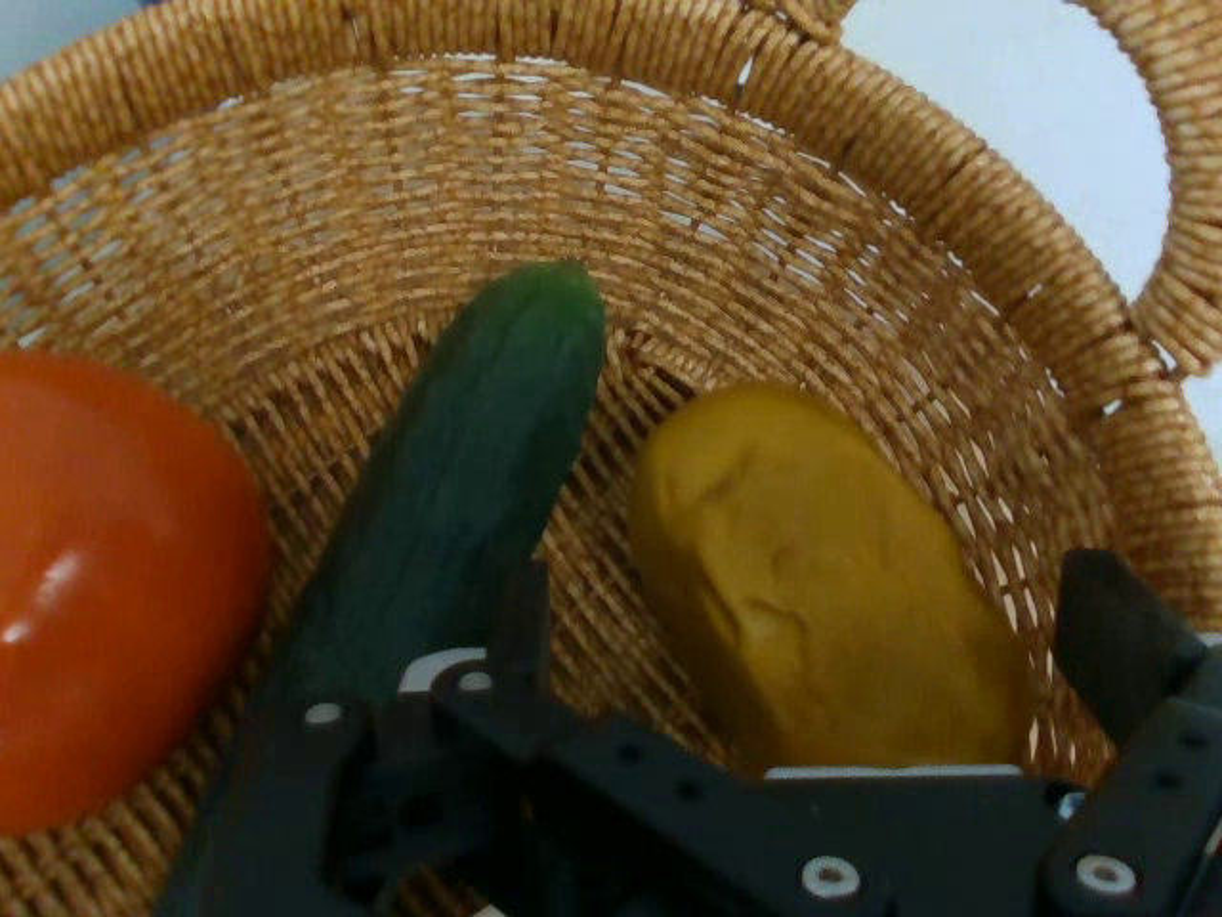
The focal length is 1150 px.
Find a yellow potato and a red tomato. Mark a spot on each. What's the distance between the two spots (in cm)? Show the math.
Yellow potato: pixel (821, 575), depth: about 19.8 cm
Red tomato: pixel (105, 575), depth: about 19.3 cm
Difference in the image plane: about 12.0 cm
Depth difference = 19.8 - 19.3 = 0.5 cm
Distance = sqrt(difference in the image plane^2 + depth difference^2) = sqrt(12.0^2 + 0.5^2) = 12.0 cm
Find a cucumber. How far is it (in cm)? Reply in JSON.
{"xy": [461, 480], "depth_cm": 22.5}
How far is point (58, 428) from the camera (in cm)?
19.7
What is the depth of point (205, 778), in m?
0.245
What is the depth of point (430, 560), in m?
0.220
